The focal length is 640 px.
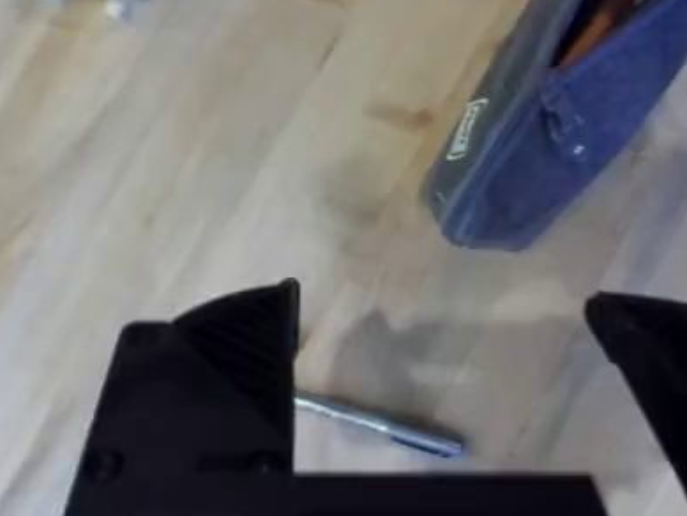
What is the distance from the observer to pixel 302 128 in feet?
1.463

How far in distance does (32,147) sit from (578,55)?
0.395 metres

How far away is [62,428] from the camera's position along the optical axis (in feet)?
1.452

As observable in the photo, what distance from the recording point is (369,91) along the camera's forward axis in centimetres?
44.1

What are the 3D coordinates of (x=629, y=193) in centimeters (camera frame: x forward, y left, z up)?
(40.0, -17.2, 3.9)

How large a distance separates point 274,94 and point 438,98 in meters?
0.115

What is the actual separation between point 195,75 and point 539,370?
0.313 meters

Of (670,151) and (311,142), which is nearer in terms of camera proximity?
(670,151)

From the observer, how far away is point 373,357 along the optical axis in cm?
41.1

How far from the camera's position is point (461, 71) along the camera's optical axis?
432 mm

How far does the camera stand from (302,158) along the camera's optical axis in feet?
1.451

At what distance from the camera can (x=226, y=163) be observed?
1.486 ft

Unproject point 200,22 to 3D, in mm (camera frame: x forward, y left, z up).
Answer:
(477, 108, 178)

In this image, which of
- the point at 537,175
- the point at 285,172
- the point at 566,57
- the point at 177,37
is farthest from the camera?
the point at 177,37

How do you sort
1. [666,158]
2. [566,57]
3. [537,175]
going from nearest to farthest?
[566,57], [537,175], [666,158]

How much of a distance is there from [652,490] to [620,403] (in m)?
0.048

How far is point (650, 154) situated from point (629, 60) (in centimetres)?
9.1

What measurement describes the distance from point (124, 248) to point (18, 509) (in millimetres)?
197

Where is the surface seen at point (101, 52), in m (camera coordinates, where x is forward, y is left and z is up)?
(0.489, 0.189, 0.161)

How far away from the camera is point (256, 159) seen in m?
0.449

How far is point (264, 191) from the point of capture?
17.46 inches

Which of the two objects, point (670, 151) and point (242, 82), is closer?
point (670, 151)

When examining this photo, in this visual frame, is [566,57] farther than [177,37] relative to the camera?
No
